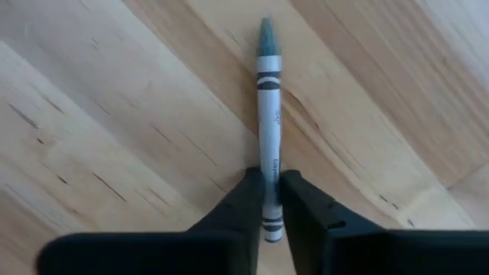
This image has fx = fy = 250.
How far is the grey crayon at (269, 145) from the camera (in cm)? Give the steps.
Real size ≈ 8.2 cm
Opposite edges: (268, 17), (271, 242)
Apparent size = √((271 - 268)² + (242 - 17)²) = 225 px
Depth = focal length × real size / apparent size = 250 × 8.2 / 225 = 9.1 cm
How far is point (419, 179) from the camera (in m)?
0.098
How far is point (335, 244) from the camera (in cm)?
5.4
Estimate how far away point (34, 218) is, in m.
0.109
